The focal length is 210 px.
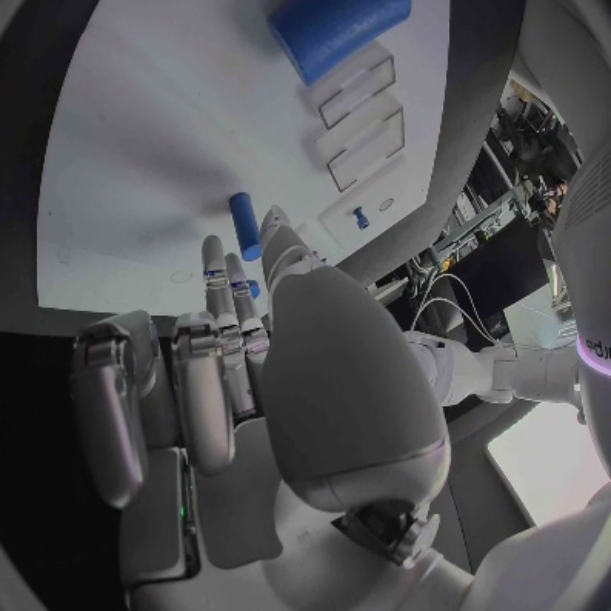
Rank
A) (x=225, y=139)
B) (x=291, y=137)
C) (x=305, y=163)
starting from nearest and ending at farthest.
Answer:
(x=225, y=139) → (x=291, y=137) → (x=305, y=163)

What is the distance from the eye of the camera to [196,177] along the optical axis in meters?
0.107

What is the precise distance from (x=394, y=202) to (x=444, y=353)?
0.779 feet

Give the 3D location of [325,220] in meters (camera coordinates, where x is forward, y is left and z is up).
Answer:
(0.230, -0.024, 0.078)

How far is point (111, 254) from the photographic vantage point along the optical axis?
113mm

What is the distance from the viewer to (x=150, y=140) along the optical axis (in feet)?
0.238

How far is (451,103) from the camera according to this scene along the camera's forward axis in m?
0.144

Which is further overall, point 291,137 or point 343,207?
point 343,207

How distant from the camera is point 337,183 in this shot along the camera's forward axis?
156 millimetres

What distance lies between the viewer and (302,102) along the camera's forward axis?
4.10 inches

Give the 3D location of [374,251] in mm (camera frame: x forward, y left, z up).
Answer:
(435, -153, 94)

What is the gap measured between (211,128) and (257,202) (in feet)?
0.235

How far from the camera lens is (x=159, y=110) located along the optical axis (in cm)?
6.6

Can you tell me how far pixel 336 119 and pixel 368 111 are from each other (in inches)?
1.03

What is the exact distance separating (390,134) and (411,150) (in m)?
0.076

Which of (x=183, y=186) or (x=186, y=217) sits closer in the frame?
(x=183, y=186)

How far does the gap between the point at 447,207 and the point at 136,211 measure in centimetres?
55.3

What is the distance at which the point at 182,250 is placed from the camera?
0.508 ft

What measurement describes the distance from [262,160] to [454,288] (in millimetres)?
1533

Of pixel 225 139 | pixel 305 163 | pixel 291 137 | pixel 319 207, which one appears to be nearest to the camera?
pixel 225 139

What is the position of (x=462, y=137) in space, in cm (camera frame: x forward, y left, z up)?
(19.9, -21.9, 17.9)

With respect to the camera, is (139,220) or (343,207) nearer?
(139,220)

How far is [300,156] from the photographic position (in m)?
0.141
